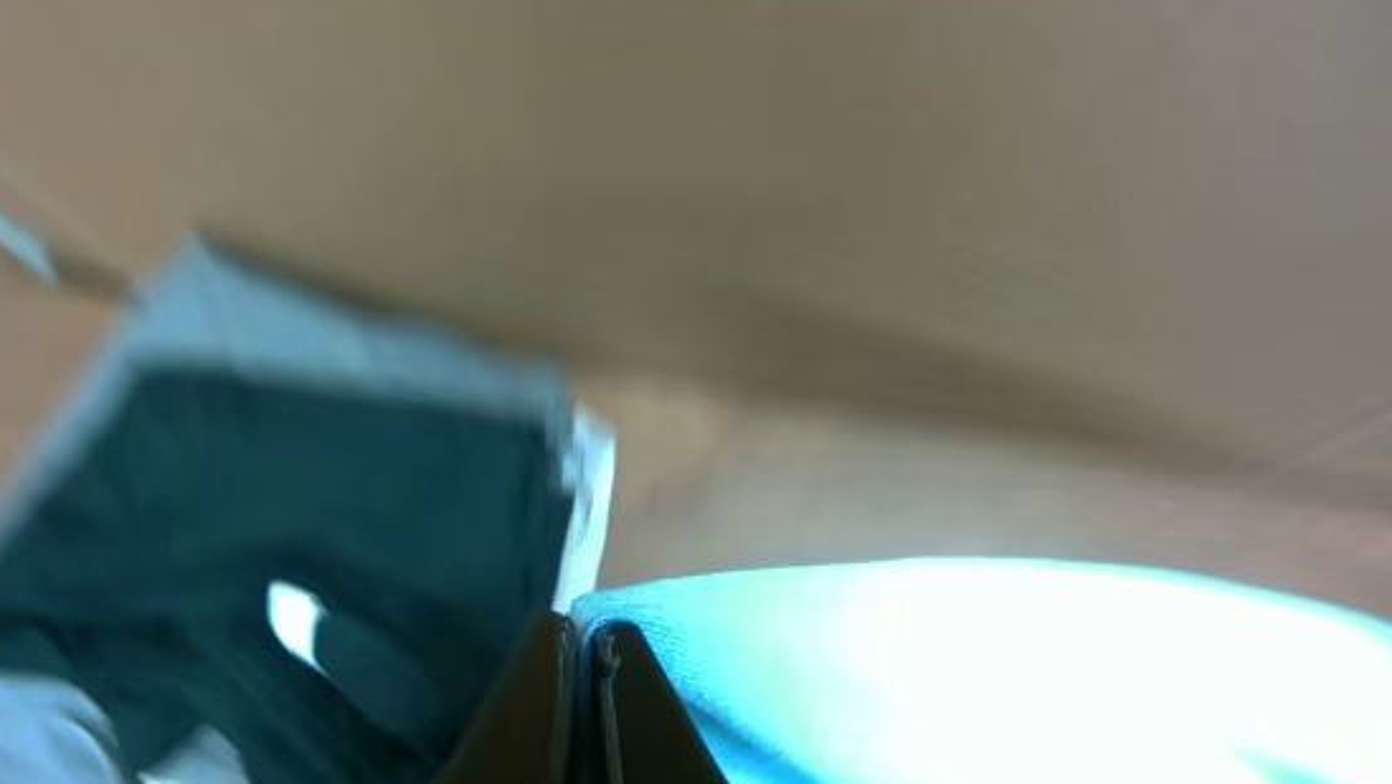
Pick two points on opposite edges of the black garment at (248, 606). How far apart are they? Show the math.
Actual size ≈ 18.5 cm
Opposite edges: (136, 769), (390, 402)
Size in the image = √((390 − 136)² + (769 − 402)²) = 446 px
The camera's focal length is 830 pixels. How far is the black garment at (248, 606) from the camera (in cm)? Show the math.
Distance from the camera = focal length × actual size ÷ size in the image = 830 × 18.5 ÷ 446 = 34.4 cm
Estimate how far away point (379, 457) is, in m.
0.37
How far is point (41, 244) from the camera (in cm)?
50.6
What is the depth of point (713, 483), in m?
0.47
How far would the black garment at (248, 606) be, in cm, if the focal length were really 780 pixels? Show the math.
Distance from the camera = focal length × actual size ÷ size in the image = 780 × 18.5 ÷ 446 = 32.4 cm
